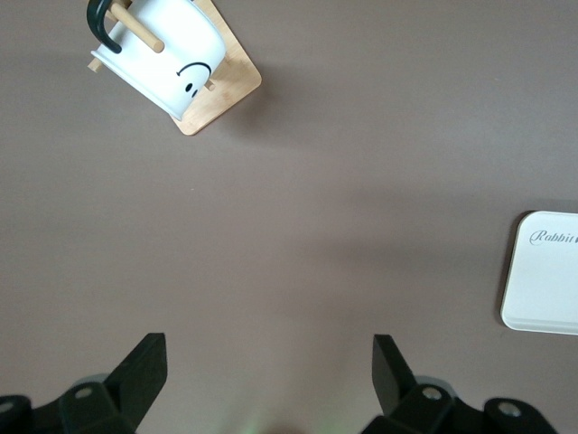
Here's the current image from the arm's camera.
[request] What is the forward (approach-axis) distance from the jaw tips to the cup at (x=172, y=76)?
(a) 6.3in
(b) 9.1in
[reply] a
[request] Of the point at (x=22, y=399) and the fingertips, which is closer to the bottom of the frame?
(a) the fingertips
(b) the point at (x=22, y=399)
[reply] b
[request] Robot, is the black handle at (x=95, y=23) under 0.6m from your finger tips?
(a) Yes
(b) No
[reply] a
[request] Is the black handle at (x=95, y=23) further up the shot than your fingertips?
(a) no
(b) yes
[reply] b
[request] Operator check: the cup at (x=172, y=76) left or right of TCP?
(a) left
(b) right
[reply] a
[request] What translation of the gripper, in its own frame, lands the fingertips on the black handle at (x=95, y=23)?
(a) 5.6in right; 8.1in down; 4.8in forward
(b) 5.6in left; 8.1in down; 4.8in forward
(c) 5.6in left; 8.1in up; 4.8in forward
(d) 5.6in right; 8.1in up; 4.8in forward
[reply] c
